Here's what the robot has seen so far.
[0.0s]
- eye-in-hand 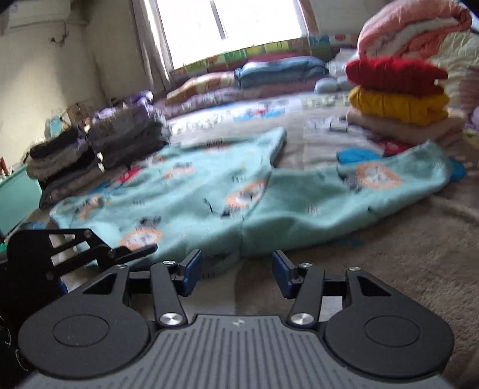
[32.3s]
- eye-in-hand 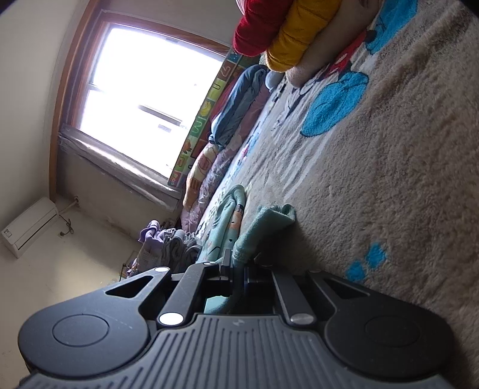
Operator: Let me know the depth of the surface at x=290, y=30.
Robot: 229 millimetres
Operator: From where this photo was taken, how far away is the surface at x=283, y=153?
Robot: 271 millimetres
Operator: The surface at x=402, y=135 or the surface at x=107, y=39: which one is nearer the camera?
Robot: the surface at x=402, y=135
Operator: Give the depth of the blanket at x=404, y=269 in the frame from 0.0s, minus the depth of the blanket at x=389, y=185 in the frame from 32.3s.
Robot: 56 millimetres
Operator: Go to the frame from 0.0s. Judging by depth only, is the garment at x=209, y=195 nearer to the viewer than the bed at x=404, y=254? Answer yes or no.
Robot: no
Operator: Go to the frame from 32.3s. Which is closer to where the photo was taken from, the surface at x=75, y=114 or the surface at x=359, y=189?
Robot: the surface at x=359, y=189
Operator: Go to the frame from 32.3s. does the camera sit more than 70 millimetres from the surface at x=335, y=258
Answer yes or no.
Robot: yes
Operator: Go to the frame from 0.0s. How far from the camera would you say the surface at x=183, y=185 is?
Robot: 354 millimetres
